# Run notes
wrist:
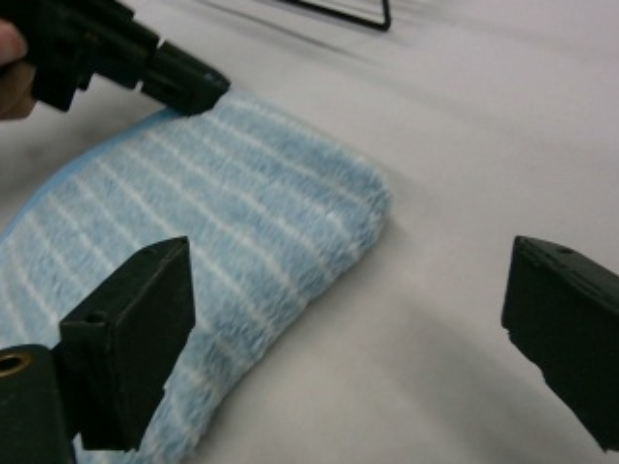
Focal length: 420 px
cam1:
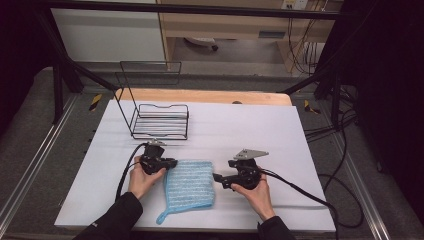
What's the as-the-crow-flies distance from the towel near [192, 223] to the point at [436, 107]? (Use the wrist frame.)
About 12.7 centimetres
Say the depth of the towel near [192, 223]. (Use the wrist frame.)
About 17.3 centimetres
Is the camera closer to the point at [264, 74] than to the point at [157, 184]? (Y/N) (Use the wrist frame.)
N
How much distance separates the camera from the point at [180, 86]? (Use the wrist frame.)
About 21.3 centimetres
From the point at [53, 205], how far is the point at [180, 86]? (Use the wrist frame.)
About 8.5 centimetres
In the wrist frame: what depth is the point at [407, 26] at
About 24.7 centimetres
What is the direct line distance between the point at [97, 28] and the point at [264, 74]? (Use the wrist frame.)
About 9.4 centimetres
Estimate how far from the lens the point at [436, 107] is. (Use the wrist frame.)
About 20.3 centimetres
